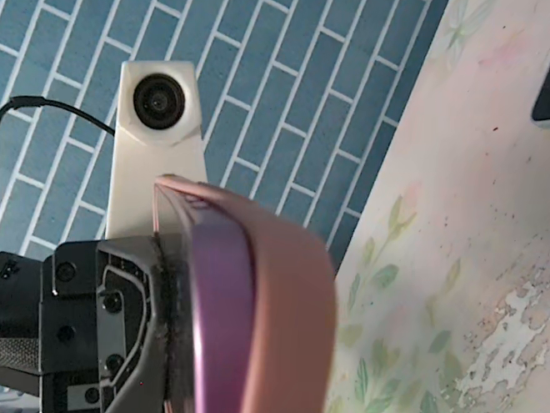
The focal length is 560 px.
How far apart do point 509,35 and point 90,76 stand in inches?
18.37

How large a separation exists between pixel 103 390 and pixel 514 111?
1.390 feet

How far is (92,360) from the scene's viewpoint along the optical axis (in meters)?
0.19

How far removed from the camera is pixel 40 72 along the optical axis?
2.193 ft

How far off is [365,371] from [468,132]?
9.29 inches

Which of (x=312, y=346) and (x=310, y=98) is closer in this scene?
(x=312, y=346)

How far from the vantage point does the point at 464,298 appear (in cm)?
45.8

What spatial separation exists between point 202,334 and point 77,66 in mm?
676

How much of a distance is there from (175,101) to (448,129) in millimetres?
413

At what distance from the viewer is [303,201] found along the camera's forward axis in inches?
29.83

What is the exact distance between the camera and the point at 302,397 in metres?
0.07

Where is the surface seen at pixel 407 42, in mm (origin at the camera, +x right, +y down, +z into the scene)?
(172, -202, 762)

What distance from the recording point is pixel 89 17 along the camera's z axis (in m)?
0.67

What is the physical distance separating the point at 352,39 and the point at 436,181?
0.26m

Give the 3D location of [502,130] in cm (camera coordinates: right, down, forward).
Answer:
(19.0, -6.0, 49.2)

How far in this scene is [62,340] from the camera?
20.3 centimetres

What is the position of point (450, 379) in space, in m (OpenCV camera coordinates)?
(0.130, 0.122, 0.436)

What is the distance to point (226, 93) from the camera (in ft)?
2.36

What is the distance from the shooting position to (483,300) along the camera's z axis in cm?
43.5
